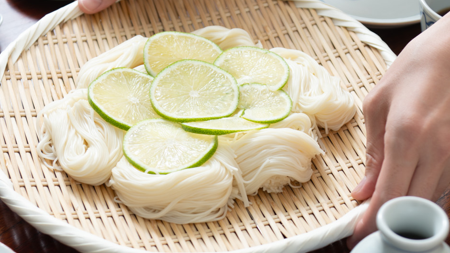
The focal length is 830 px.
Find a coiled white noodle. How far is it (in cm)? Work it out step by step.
Pixel: (179, 190)
Edges: (110, 186), (233, 188)
Span in pixels = sqrt((233 - 110)**2 + (188 - 186)**2) = 123 px
Real span ~ 7.9 cm
Distance from the camera = focal length * real span / span in pixels = 830 * 7.9 / 123 = 53.3 cm
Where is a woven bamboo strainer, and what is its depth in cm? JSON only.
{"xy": [97, 207], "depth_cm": 53.0}
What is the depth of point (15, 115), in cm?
57.3
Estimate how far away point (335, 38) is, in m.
0.651
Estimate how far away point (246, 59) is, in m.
0.628
